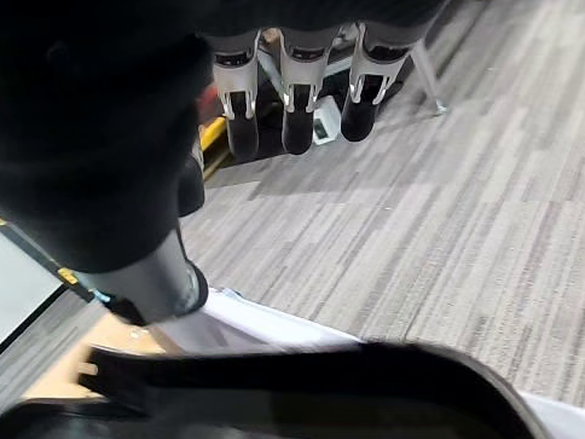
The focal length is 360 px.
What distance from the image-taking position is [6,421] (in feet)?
0.702

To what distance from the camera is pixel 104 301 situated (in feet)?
0.336

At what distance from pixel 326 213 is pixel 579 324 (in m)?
0.745

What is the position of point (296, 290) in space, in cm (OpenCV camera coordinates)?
(1.1, 20.1, 105.1)

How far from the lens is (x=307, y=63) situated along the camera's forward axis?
129mm

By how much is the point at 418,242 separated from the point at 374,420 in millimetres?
844

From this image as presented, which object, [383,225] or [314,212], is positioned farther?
[314,212]

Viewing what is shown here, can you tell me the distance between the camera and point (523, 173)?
2.988 feet

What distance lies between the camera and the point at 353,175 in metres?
1.342

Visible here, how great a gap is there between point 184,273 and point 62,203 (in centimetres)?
4.9

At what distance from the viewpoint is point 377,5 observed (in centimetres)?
7.1

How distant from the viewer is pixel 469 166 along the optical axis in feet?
3.367

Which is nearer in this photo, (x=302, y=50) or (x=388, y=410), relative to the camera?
(x=302, y=50)

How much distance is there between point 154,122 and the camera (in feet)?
0.203

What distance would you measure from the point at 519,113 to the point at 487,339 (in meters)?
0.706

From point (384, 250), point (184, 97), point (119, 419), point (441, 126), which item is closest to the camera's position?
point (184, 97)

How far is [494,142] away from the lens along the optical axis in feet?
3.405

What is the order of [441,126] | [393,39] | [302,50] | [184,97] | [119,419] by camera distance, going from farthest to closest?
[441,126], [119,419], [302,50], [393,39], [184,97]

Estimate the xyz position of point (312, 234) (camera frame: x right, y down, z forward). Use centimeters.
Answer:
(6.5, 4.6, 121.6)

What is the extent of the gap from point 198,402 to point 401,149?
4.059 feet

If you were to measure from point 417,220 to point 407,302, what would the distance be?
25.1 centimetres

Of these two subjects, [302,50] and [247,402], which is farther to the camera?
[247,402]

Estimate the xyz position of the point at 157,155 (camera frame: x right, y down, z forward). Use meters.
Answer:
(-0.026, -0.012, 0.069)
